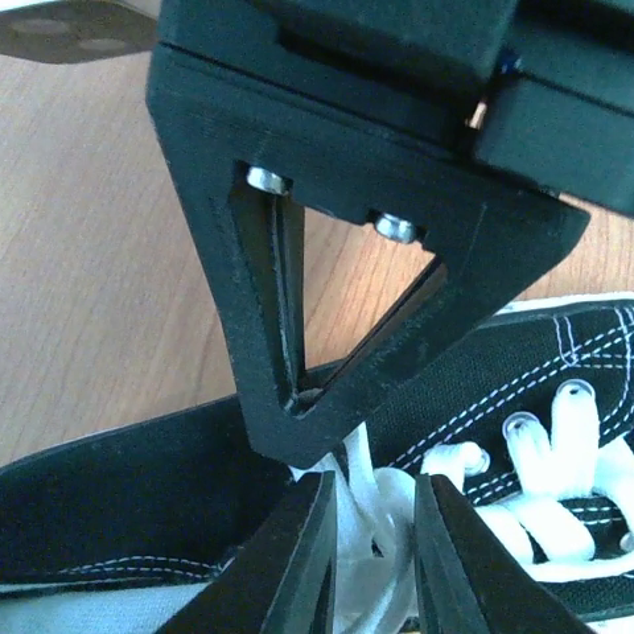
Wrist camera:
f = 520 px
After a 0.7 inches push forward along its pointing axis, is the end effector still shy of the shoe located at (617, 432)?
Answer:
yes
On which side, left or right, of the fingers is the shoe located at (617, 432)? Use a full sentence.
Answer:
With respect to the fingers, the shoe located at (617, 432) is located on the right.
